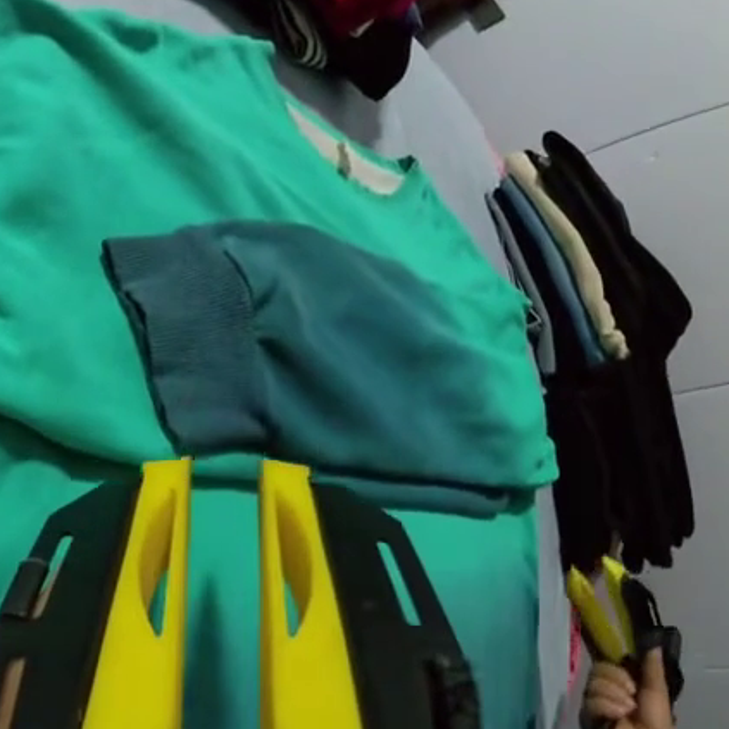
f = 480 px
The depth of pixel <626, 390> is 730 millimetres.
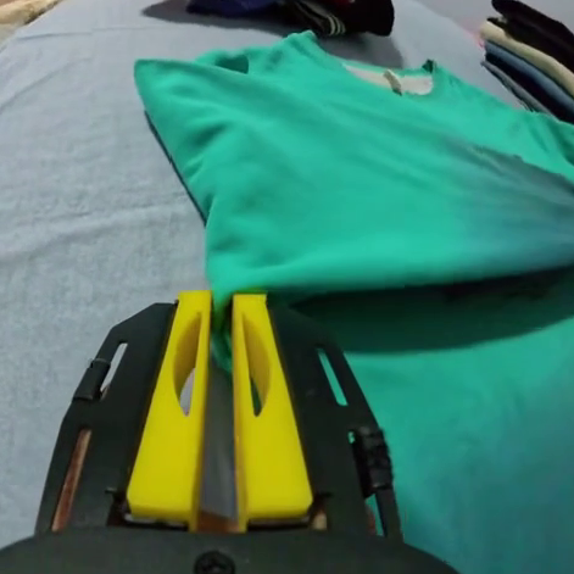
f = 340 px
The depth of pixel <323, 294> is 238 millimetres.
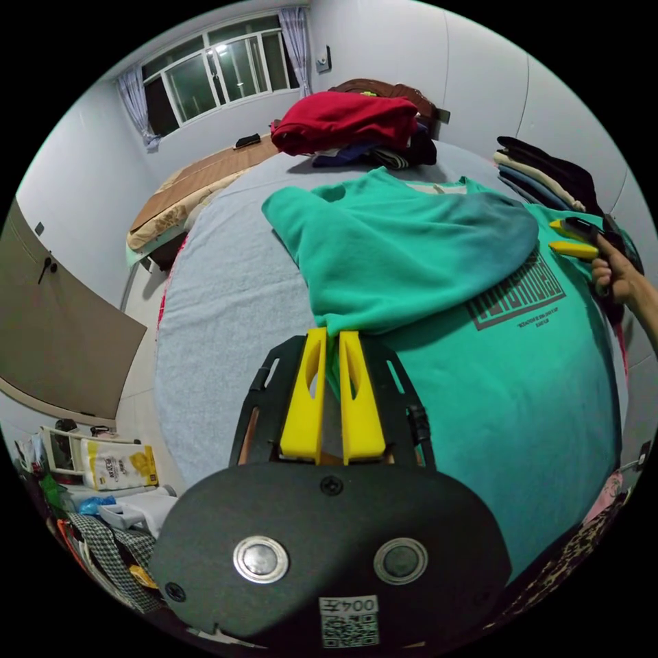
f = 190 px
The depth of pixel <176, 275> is 264 millimetres.
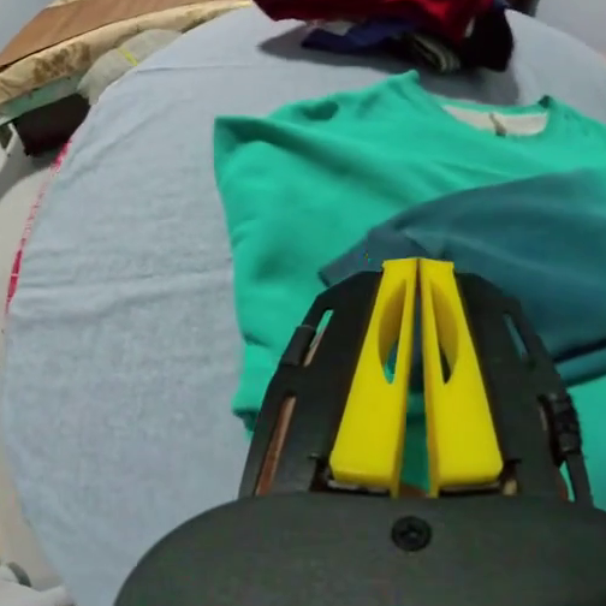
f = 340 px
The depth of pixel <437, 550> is 45 millimetres.
